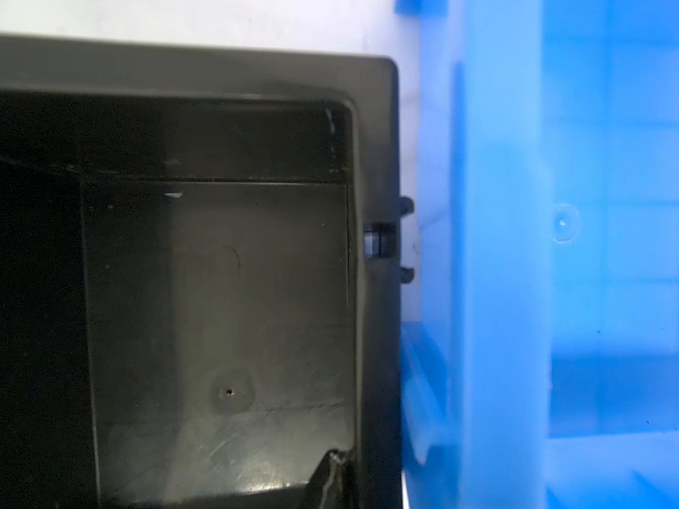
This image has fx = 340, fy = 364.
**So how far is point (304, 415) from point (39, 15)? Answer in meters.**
0.170 m

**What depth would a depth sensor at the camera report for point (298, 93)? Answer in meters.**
0.078 m

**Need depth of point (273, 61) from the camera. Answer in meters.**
0.077 m

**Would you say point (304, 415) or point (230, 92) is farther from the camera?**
point (304, 415)

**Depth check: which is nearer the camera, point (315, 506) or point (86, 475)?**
point (315, 506)

